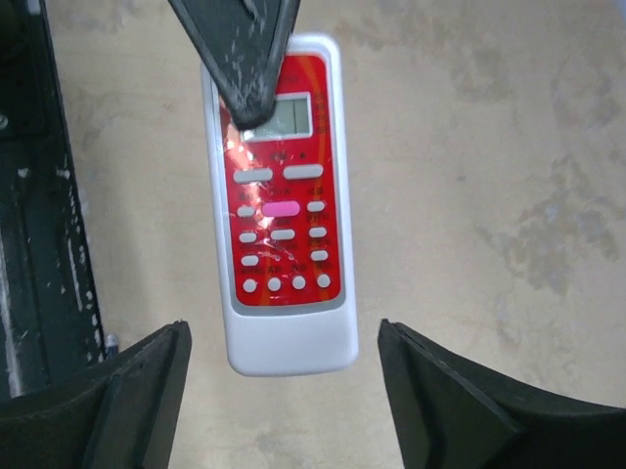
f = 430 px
In three-dimensional space, how far apart are pixel x=311, y=132 and pixel x=76, y=206? Use cm.
27.9
Estimate how far from the lens pixel x=162, y=250 is. Use cm.
36.2
I want to know how far pixel x=184, y=276 is from the camera. Use cm.
36.1
Could you figure out which of pixel x=33, y=233 and pixel x=220, y=276 is farther away?
pixel x=33, y=233
In three-dimensional space, how far apart are pixel x=220, y=276 and pixel x=184, y=276? Use cm.
21.1
need distance pixel x=539, y=265 to pixel x=162, y=250
Use cm.
37.5
Of pixel x=76, y=206 and pixel x=539, y=265, which sits deeper in the scene?
pixel x=539, y=265
